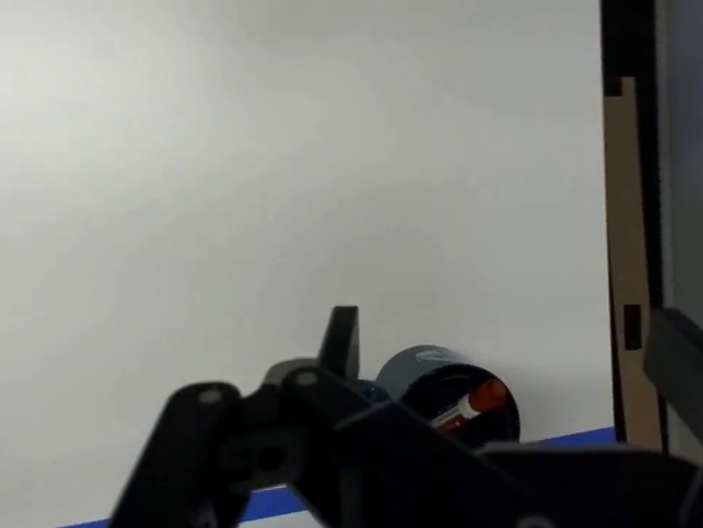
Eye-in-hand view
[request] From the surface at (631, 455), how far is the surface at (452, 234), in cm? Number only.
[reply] 38.4
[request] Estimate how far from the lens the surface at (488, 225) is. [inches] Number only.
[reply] 18.6
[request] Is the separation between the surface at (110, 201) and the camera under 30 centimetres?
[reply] Nope
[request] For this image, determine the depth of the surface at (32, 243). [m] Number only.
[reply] 0.431
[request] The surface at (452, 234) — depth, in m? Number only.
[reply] 0.468
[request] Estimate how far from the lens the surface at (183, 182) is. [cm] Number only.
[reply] 43.9
